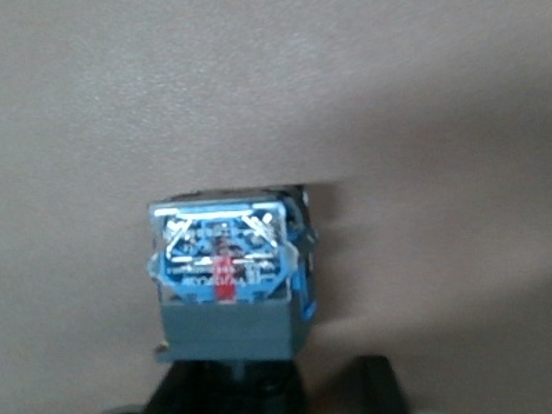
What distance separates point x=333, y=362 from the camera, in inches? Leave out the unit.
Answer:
6.2
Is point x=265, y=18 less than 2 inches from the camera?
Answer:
No
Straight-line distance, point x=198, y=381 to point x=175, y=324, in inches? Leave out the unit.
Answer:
1.0
